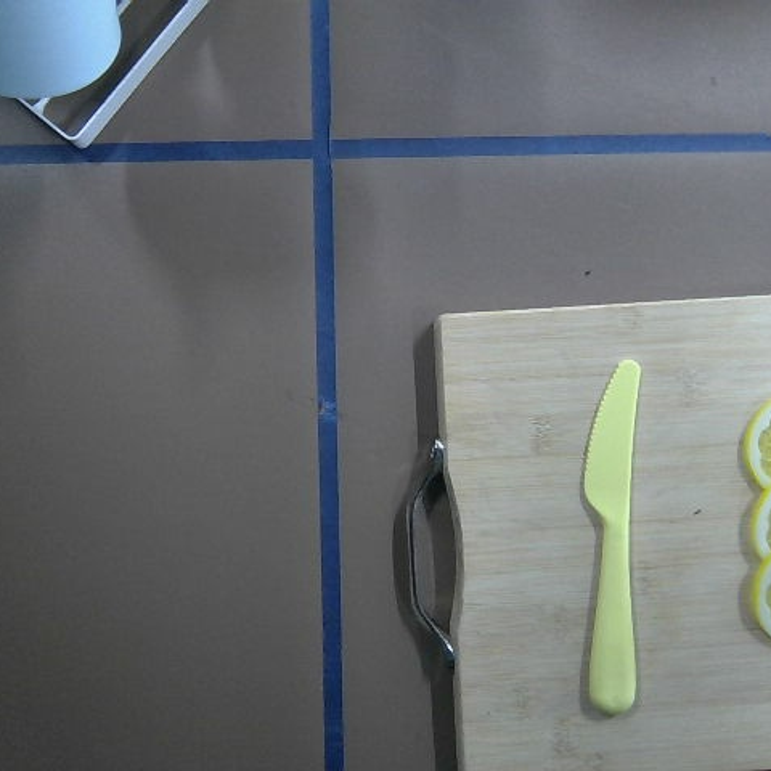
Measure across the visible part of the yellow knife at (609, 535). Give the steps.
Real size ~ 16.5 cm
Endpoints: (607, 712), (612, 375)
Apparent size = sqrt((612 - 607)**2 + (712 - 375)**2) = 337 px
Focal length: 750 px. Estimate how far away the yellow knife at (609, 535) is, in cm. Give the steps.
Depth = focal length * real size / apparent size = 750 * 16.5 / 337 = 36.7 cm
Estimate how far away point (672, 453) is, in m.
0.372
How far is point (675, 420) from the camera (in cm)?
37.3
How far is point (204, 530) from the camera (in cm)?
37.6
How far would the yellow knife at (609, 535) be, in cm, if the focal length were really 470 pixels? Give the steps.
Depth = focal length * real size / apparent size = 470 * 16.5 / 337 = 23.0 cm
